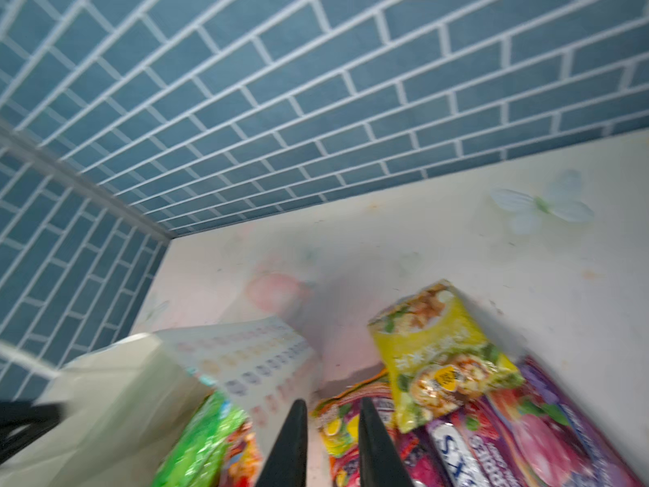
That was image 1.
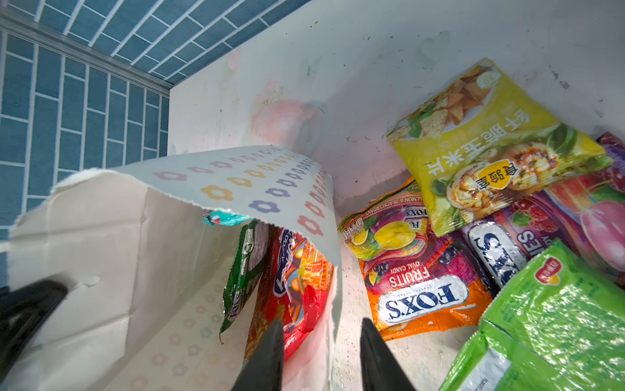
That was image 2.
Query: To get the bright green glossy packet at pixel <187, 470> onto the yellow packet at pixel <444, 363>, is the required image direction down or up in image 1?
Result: up
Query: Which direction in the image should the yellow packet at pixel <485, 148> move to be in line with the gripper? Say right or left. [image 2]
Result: left
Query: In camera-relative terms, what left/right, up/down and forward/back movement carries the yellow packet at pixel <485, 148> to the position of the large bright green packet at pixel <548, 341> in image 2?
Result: 27mm right; 153mm down; 32mm back
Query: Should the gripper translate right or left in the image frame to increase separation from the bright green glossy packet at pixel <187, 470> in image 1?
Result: right
